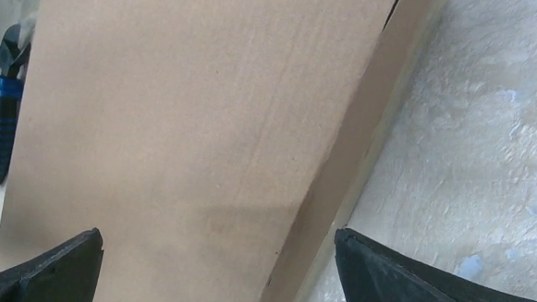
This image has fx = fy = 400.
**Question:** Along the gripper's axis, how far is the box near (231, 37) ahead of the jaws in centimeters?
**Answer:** The box near (231, 37): 5.3 cm.

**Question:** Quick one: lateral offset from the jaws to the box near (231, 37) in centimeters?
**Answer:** Roughly 0.5 cm right for the box near (231, 37).

